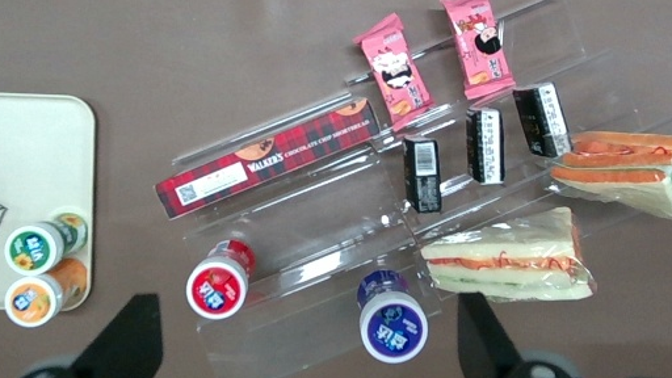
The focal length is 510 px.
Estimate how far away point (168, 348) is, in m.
0.63
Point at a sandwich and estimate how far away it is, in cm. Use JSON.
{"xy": [528, 257], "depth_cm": 41.4}
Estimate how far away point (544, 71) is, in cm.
64.3
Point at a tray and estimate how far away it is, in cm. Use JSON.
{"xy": [20, 150], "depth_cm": 61.7}
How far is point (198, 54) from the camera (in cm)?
62.5
